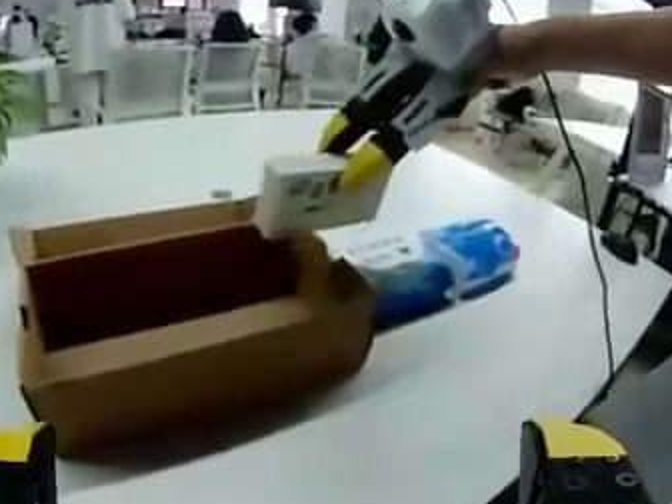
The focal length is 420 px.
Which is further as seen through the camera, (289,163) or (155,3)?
(155,3)

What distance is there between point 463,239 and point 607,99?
481.3cm

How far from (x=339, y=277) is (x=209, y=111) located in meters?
2.650

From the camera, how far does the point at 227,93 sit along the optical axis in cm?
270.4

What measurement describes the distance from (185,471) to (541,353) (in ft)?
1.307

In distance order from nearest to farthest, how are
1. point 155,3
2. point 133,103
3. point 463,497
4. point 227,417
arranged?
point 463,497 → point 227,417 → point 133,103 → point 155,3

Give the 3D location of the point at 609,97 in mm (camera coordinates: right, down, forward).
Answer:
(3190, -1714, 3882)

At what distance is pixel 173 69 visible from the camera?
195.5 centimetres

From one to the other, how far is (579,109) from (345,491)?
5.130 meters

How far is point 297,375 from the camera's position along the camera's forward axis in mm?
346

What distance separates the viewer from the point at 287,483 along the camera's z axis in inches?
11.14

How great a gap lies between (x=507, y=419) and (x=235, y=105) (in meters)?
2.842

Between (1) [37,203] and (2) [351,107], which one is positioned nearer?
(2) [351,107]

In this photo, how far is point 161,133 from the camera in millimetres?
976

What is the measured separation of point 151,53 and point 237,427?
211.1 cm

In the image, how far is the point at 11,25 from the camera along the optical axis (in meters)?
3.509

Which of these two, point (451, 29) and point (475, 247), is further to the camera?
point (475, 247)

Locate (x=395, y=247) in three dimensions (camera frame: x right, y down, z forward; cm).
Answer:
(6.7, -0.6, 47.8)

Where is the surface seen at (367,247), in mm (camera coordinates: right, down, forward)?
(35, -6, 473)

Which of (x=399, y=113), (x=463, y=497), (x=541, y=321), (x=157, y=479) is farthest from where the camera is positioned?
(x=541, y=321)

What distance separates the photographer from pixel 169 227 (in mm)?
528

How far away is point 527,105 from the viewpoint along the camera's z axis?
13.808 feet

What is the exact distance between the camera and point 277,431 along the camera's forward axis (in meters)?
0.323
